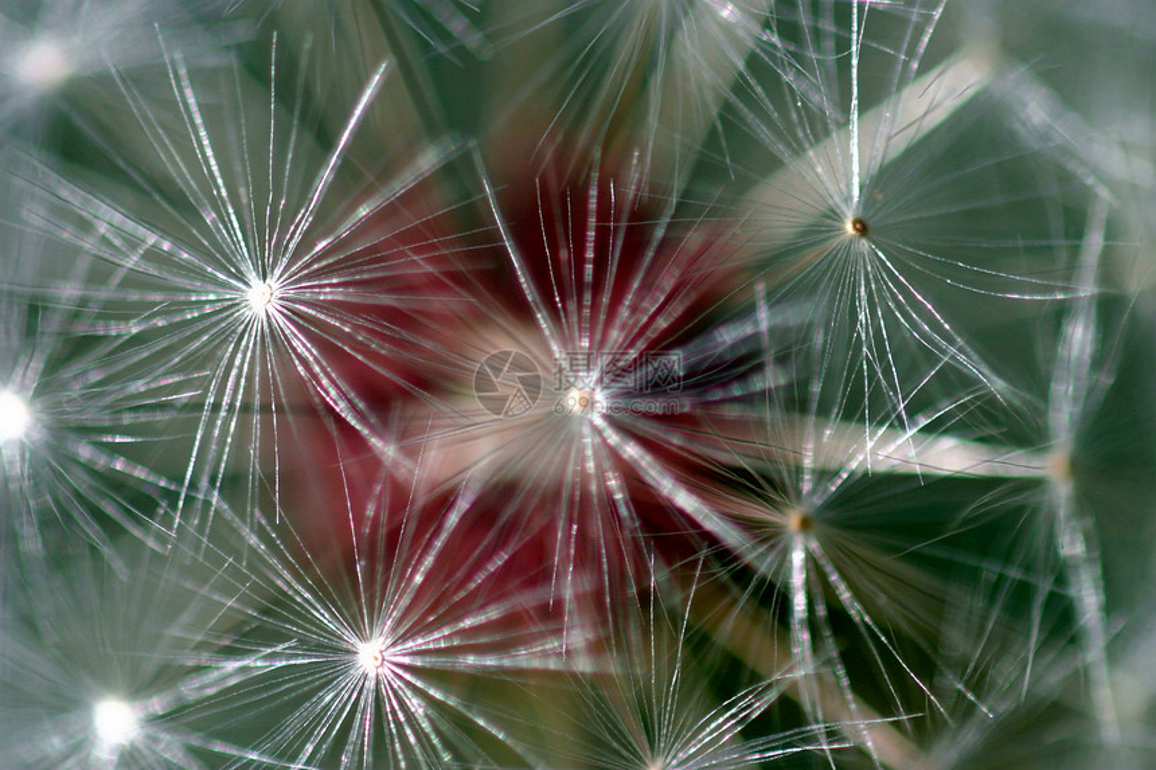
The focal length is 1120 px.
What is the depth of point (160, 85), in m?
0.032
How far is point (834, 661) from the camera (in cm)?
3.0
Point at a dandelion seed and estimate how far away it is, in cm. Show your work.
Pixel: (262, 272)
Opposite edges: (170, 62), (371, 449)
Size in pixels = √((371 - 170)² + (449 - 62)²) = 436 px
Real size ≈ 1.2 cm
Distance from the camera = focal length · real size / size in pixels = 1120 · 1.2 / 436 = 3.1 cm
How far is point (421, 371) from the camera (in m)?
0.030
